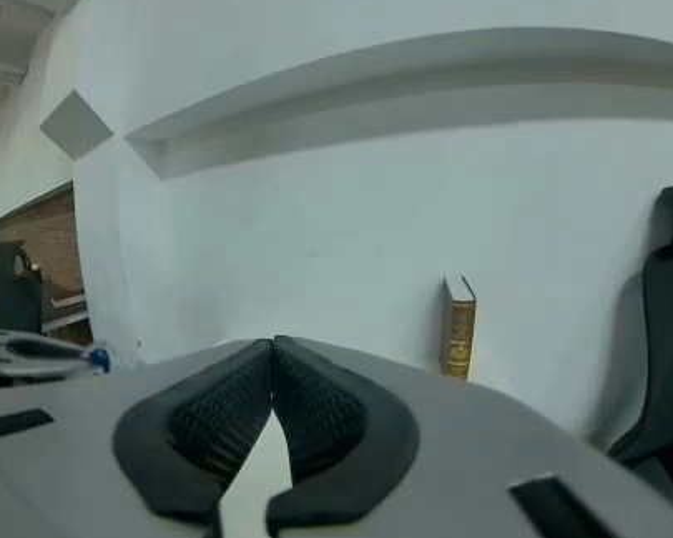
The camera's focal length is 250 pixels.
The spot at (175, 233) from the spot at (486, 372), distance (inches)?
~40.7 inches.
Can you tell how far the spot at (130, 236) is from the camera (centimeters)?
~63.4 centimeters.
